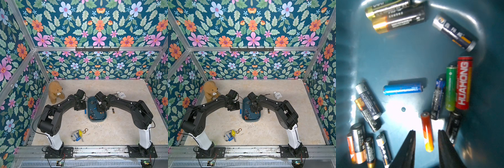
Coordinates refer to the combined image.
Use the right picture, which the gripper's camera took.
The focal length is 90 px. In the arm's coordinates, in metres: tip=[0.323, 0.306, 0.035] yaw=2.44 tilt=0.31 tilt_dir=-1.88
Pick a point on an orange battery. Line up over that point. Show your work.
Orange battery: pixel (425, 123)
Spot straight below the gripper: (427, 129)
Gap right in the image ~ -0.004 m
Gap up in the image ~ 0.007 m
Image right, in the arm's axes = (cos(yaw), sin(yaw)) = (cos(2.44), sin(2.44)) = (-0.764, 0.645)
Image up, in the arm's axes = (-sin(yaw), cos(yaw)) = (-0.645, -0.764)
Move = gap right * image right + gap up * image up = -0.004 * (-0.764, 0.645) + 0.007 * (-0.645, -0.764) = (-0.001, -0.008) m
New position = tip + move = (0.323, 0.306) + (-0.001, -0.008) = (0.322, 0.298) m
Length of the move = sqrt((-0.001)**2 + (-0.008)**2) = 0.008 m
Lined up already (within 0.02 m)? 0.008 < 0.02, so yes
